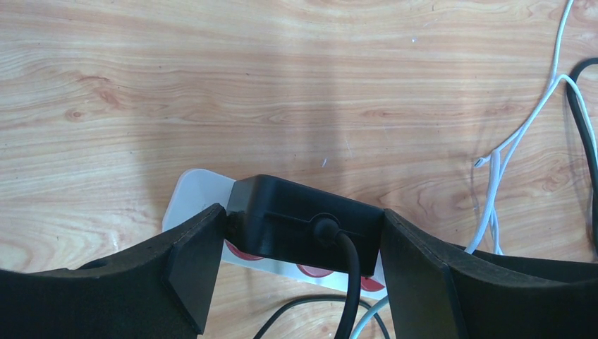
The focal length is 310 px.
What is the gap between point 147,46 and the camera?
176mm

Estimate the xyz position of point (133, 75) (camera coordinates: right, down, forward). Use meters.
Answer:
(-0.099, -0.056, 0.175)

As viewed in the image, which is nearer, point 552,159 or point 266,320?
point 266,320

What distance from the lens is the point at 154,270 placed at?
0.077m

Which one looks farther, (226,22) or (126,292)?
(226,22)

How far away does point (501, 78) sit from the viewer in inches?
11.18

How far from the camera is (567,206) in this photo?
0.338 m

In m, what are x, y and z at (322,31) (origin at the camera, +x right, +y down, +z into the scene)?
(0.013, -0.100, 0.215)

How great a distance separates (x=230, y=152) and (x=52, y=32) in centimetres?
11.2

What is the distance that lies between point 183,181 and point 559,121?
1.236 feet

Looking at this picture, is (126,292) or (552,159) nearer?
(126,292)

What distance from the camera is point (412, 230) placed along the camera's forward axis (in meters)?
0.111

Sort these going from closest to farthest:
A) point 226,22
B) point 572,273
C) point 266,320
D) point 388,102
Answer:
1. point 572,273
2. point 226,22
3. point 266,320
4. point 388,102

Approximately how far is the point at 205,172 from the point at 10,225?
103 mm

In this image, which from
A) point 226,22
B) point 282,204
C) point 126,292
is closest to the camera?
point 126,292

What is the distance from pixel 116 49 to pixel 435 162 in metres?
0.246

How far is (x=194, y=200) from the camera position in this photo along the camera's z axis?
0.596ft

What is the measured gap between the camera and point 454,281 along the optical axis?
73 mm

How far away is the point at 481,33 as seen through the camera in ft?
0.885

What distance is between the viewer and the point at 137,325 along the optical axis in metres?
0.070

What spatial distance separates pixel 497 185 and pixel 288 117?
8.33 inches

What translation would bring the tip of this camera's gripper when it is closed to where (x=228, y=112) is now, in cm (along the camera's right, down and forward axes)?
(-4.8, -5.7, 4.6)

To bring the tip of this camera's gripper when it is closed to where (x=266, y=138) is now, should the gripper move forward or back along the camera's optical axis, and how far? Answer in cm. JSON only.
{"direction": "forward", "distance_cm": 5.7}

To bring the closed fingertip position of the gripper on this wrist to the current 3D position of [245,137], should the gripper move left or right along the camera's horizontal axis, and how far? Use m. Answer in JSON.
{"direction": "left", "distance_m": 0.038}

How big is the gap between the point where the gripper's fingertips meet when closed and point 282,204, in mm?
31

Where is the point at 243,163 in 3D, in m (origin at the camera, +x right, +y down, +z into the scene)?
(-0.040, -0.006, 0.202)

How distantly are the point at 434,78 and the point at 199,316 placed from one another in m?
0.244
